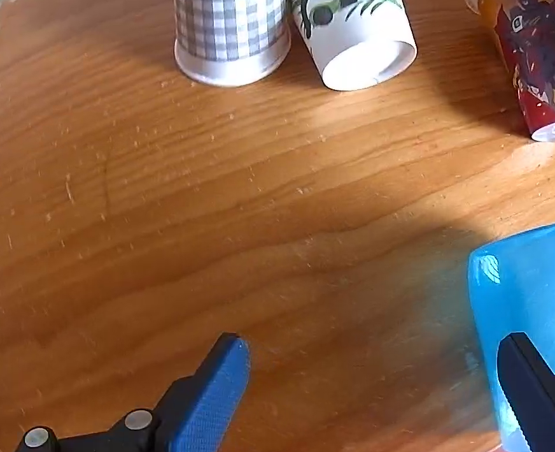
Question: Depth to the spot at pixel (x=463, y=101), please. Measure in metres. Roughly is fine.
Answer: 0.21

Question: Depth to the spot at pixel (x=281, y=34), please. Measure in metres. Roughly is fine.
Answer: 0.20

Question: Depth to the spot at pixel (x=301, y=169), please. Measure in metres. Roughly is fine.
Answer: 0.20

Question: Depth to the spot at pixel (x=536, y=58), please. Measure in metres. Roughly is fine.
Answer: 0.17

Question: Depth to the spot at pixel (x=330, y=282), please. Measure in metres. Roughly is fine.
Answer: 0.18

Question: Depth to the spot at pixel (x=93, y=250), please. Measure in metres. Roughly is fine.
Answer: 0.19

